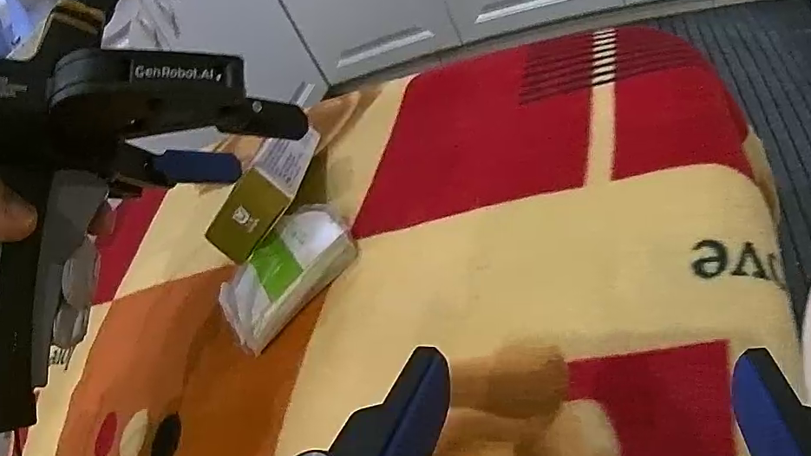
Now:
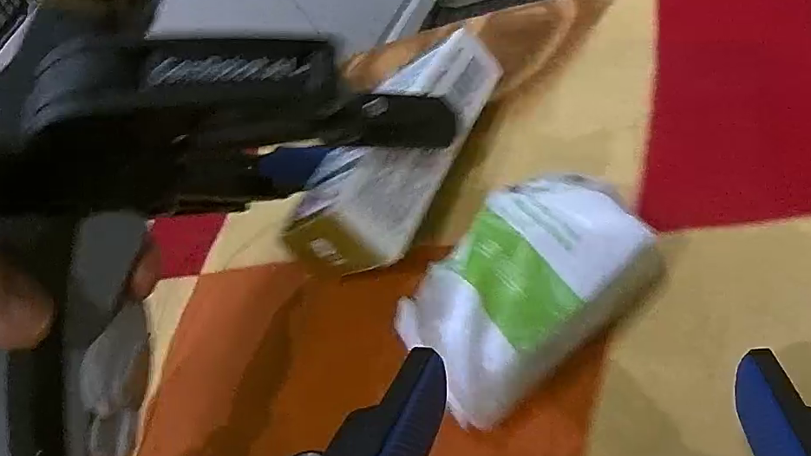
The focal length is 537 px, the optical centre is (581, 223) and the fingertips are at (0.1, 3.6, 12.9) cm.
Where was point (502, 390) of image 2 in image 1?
[261, 324]
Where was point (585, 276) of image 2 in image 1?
[305, 257]
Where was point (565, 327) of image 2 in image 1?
[295, 287]
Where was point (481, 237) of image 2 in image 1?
[263, 241]
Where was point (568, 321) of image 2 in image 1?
[296, 283]
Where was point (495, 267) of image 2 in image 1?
[267, 256]
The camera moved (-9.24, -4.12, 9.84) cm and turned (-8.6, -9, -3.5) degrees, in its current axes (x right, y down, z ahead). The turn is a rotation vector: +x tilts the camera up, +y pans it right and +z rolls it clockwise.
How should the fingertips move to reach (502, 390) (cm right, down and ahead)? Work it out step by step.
Same point in image 1: (261, 324)
Lens distortion: significant, but it mostly cancels in the depth
Corrected for the turn = (261, 324) rotated by (8.6, 9, 3.5) degrees = (367, 222)
Disparity in y = 222 − 390 = -168 px
Pixels from centre = 222 − 223 = -1 px
Depth = (focal length × move down − pixels from centre × move ahead) / disparity = (537 × (-4.12) − (-1) × 9.84) / (-168) = (-2212.44 − (-9.84)) / (-168) = -2202.6 / (-168) = 13.1 cm
Right of the camera ≈ -2.0 cm
Down from the camera ≈ 4.3 cm
From the fingertips = (right, down, depth) − fingertips = (-2.0, 4.3, 13.1) − (0.1, 3.6, 12.9) = (-2.1, 0.7, 0.2) cm
Would the fingertips close on that exact spot? maybe
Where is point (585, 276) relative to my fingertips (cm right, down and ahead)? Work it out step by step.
Same point in image 1: (305, 257)
Lens distortion: too large to triangulate
Estimated depth ≈ 14.7 cm
Right of the camera = (x − centre x) × depth / focal length = (585 − 581) × 14.7 / 537 = 0.1 cm
Down from the camera = (y − centre y) × depth / focal length = (276 − 223) × 14.7 / 537 = 1.5 cm
From the fingertips = (right, down, depth) − fingertips = (0.1, 1.5, 14.7) − (0.1, 3.6, 12.9) = (0.0, -2.1, 1.8) cm
Would the fingertips close on that exact spot? no
